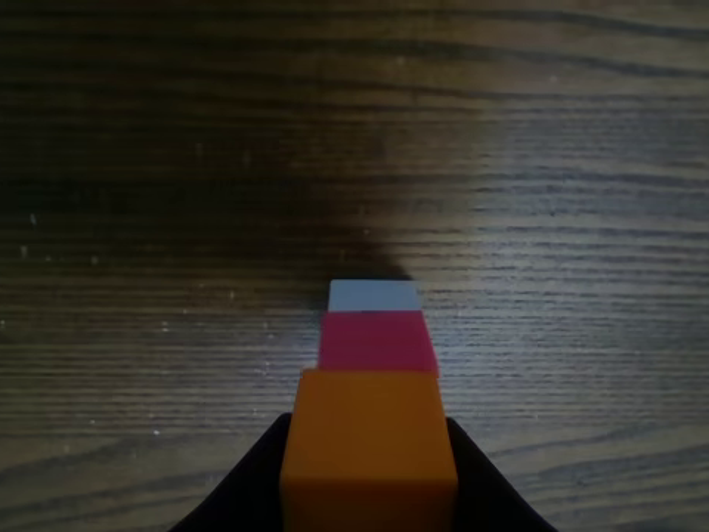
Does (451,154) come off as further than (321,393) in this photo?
Yes

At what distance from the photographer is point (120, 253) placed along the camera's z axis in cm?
14.4

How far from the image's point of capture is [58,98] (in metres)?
0.129

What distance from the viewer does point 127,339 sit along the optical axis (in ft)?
0.506

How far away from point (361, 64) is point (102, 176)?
7.9 centimetres

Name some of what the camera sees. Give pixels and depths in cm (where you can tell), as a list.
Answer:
- red cube (377, 343)
- white cube (374, 296): 13.2 cm
- orange cube (370, 442): 7.4 cm

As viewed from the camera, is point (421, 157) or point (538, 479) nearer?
point (421, 157)

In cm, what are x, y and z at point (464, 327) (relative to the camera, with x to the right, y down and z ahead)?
(3.6, 2.0, 15.4)

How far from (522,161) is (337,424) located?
0.095 metres

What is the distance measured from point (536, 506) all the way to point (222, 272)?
5.80 inches

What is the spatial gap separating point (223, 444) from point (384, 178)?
0.357 feet

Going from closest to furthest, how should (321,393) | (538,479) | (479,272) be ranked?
(321,393) < (479,272) < (538,479)

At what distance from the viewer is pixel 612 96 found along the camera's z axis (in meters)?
0.130

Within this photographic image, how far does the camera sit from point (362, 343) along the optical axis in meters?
0.105

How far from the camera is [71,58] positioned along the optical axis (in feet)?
0.411

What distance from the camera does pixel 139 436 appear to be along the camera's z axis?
16.8cm

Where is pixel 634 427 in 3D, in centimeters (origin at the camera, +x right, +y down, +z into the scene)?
(10.1, 5.8, 17.0)

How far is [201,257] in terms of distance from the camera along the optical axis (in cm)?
14.5
